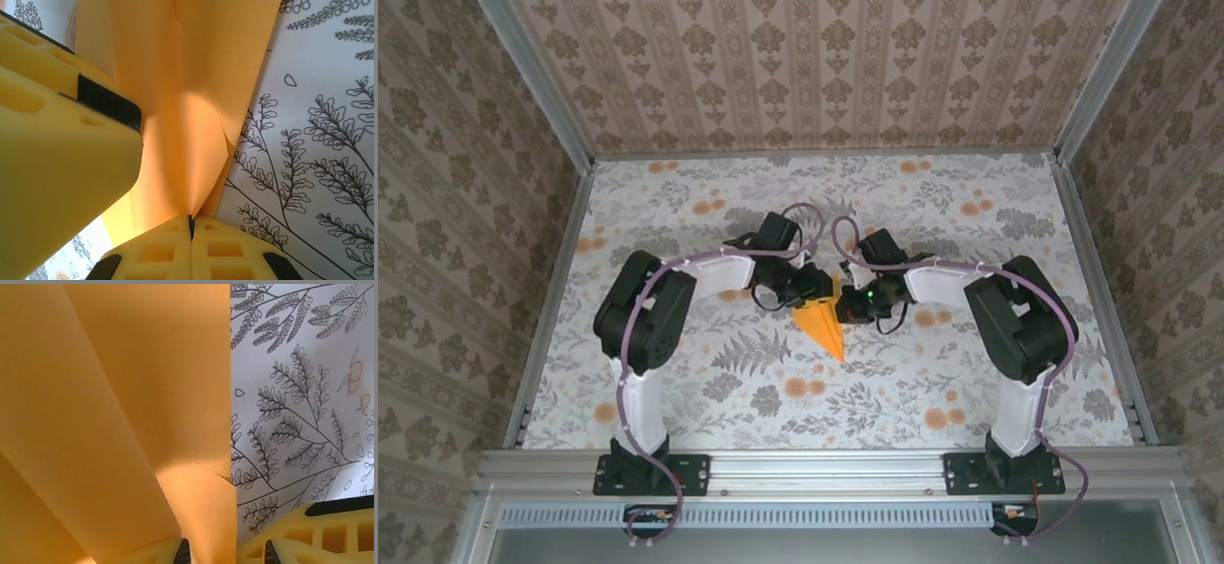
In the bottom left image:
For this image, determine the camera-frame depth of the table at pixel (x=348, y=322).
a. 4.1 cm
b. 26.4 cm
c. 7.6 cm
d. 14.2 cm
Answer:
d
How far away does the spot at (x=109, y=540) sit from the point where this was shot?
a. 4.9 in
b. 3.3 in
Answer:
b
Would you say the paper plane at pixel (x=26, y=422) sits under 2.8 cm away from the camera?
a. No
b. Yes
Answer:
a
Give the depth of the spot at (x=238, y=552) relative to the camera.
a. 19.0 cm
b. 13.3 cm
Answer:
b
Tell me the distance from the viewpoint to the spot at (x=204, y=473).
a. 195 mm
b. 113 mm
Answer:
b
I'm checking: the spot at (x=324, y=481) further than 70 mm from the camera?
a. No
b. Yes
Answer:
b
